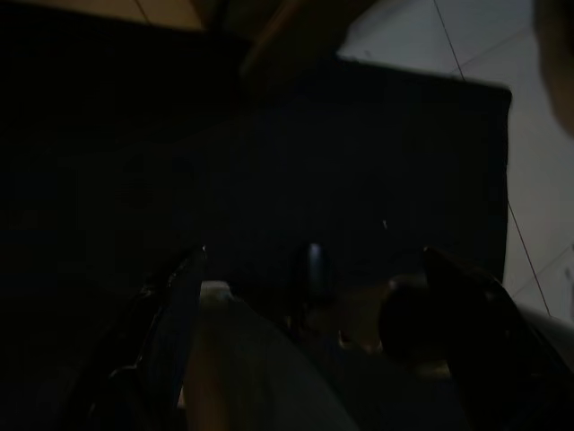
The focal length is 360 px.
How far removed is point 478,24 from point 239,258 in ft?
2.527

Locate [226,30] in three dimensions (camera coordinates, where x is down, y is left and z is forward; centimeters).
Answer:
(-32.8, 10.7, 62.4)

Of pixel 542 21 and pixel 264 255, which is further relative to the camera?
pixel 542 21

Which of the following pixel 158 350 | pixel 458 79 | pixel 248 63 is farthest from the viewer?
pixel 458 79

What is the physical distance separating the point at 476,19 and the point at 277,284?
76.3 centimetres

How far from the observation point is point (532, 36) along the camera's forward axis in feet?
2.868

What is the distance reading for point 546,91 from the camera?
89.4cm

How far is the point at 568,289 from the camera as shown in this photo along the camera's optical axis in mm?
938

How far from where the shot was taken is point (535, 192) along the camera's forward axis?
2.913 feet

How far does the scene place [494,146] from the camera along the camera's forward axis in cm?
84.0

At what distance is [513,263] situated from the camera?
2.838 feet

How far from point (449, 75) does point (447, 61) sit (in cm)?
3.3

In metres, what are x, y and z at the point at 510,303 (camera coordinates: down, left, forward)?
(0.019, -0.049, 0.077)

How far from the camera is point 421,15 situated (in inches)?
30.87

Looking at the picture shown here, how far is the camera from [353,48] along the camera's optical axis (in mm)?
720

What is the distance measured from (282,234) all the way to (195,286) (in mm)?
553

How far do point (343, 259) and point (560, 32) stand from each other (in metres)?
0.837

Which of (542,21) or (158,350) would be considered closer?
(158,350)

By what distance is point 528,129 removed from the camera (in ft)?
2.878

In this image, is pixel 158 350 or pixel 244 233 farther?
pixel 244 233

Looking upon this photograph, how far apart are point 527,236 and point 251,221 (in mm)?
704

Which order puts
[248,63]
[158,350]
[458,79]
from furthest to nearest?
[458,79]
[248,63]
[158,350]

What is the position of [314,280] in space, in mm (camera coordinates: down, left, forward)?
(118, -50, 662)
